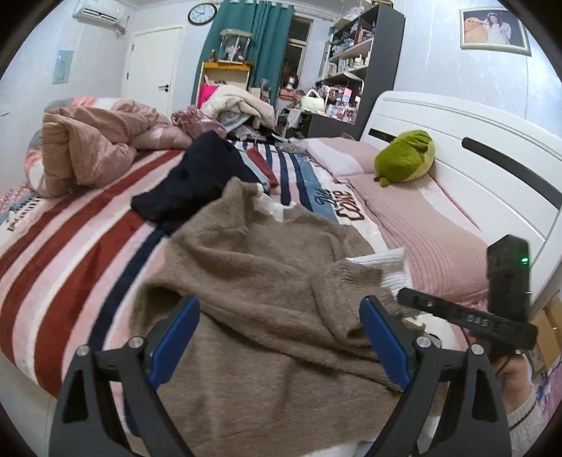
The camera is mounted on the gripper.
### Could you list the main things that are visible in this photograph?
Visible items include a bed, a striped cover, clothing, a black cloth, a green cushion, a shelf unit, a teal curtain, a wall clock, a door and a framed picture.

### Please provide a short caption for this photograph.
A brownish garment is spread out on a bed in a furnished bedroom while a hand holds a black device at the right.

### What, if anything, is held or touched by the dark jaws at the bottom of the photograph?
The jaws are positioned over the cloth on the bed, but it is not clear that they are holding or touching anything.

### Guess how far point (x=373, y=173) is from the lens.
89.2 cm

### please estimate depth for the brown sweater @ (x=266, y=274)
28.5 cm

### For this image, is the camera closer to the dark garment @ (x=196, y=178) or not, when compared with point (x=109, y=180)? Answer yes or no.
Yes

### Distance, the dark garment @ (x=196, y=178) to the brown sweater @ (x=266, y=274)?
22.2 cm

